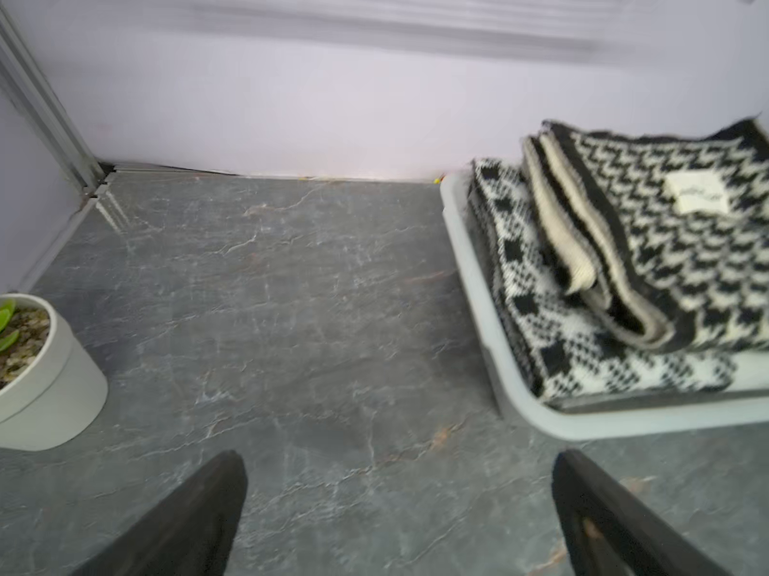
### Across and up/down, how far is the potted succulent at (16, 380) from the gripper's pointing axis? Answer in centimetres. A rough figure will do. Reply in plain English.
Move the gripper 23 cm to the left and 5 cm down.

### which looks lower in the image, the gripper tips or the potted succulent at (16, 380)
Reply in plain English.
The gripper tips are lower in the image.

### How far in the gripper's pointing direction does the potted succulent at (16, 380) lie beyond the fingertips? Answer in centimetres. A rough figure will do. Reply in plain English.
The potted succulent at (16, 380): 9 cm.

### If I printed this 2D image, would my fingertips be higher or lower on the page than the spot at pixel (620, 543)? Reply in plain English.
In the 2D image, the fingertips appear higher than the spot at pixel (620, 543).

